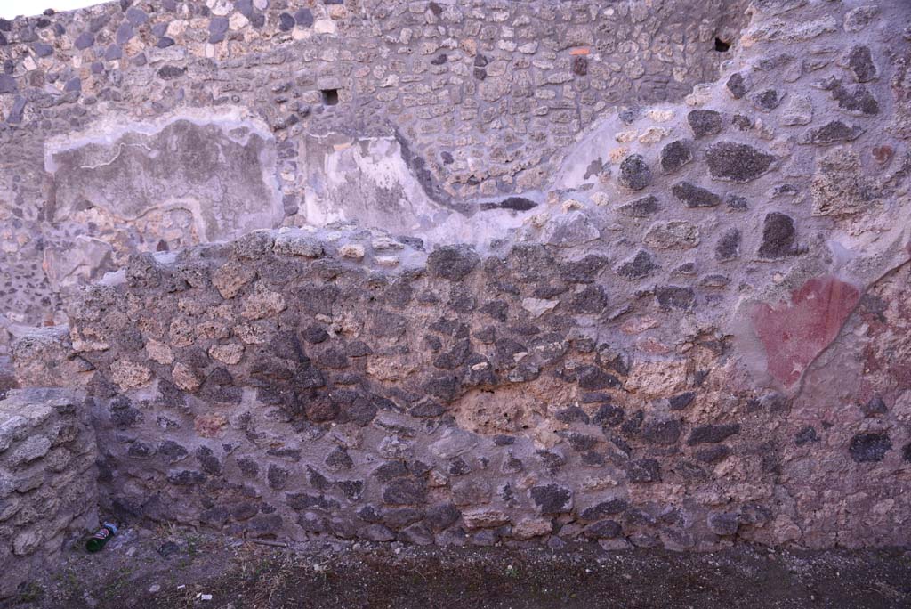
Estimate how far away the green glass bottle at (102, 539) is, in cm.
284.7
